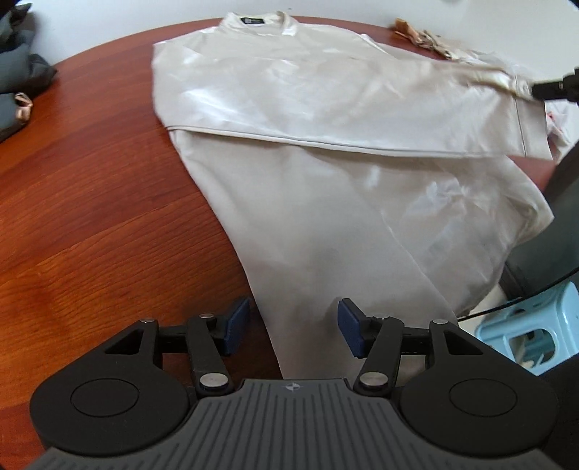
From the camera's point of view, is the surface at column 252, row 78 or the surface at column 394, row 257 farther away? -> the surface at column 252, row 78
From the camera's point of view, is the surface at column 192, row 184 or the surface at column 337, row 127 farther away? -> the surface at column 337, row 127
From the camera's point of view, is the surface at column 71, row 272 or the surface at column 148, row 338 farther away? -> the surface at column 71, row 272
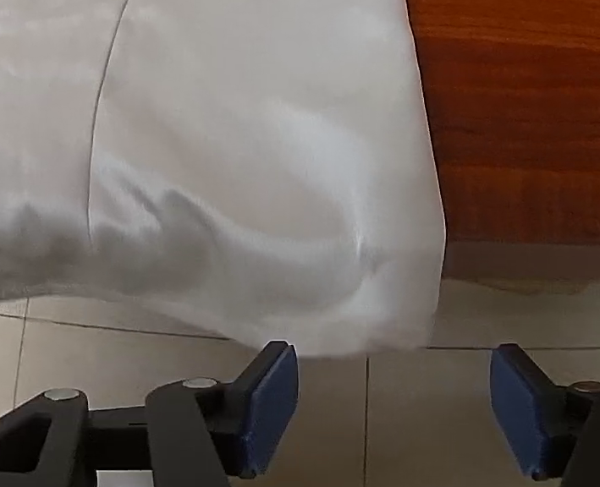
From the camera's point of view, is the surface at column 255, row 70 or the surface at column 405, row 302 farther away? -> the surface at column 255, row 70
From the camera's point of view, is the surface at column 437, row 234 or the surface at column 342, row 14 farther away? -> the surface at column 342, row 14
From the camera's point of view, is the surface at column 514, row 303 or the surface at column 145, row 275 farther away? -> the surface at column 514, row 303
